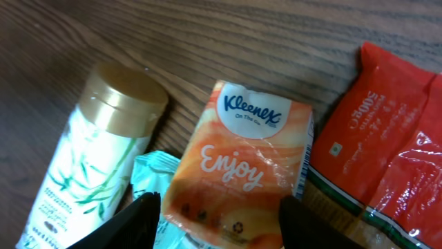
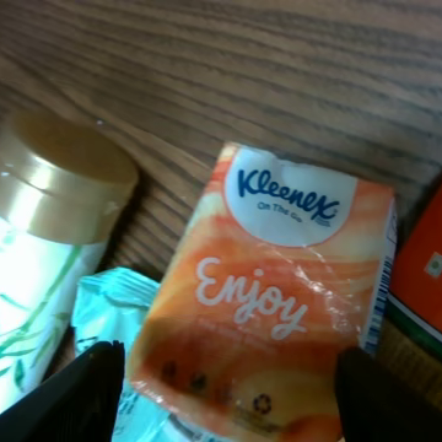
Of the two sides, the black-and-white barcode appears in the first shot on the right.
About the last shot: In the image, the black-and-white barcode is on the right.
